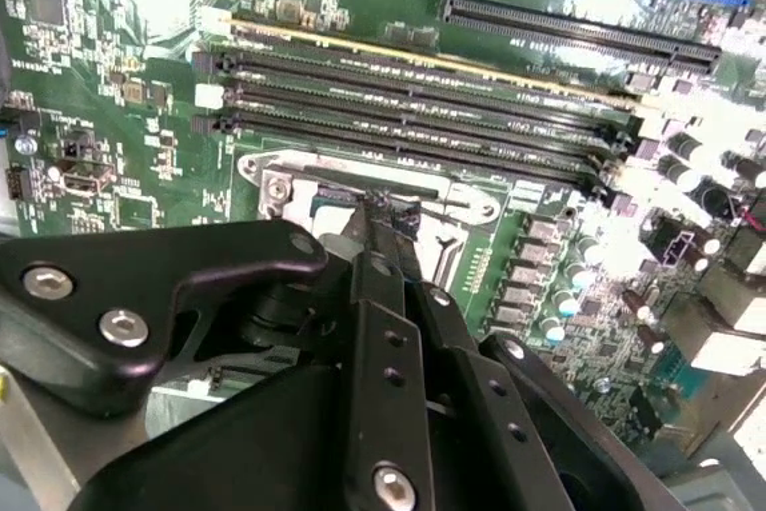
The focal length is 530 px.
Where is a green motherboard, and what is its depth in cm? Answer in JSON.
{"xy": [557, 104], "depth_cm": 18.3}
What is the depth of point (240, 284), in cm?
9.8
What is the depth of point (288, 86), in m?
0.19
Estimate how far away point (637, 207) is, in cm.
20.3
